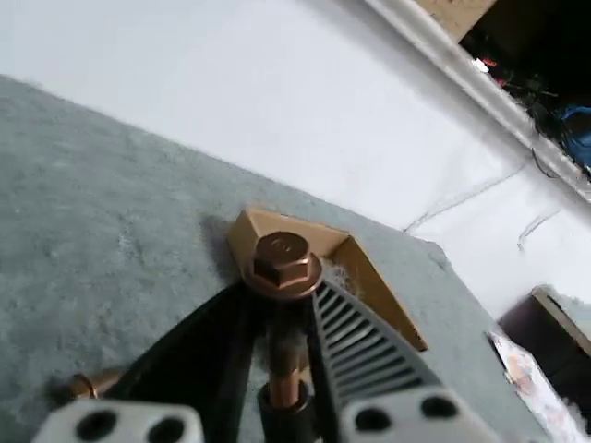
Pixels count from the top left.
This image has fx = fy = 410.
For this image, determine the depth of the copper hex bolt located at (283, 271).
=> 11.2 centimetres
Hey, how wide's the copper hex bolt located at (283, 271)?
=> 2.0 centimetres
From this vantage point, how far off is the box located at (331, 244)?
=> 46.1 centimetres
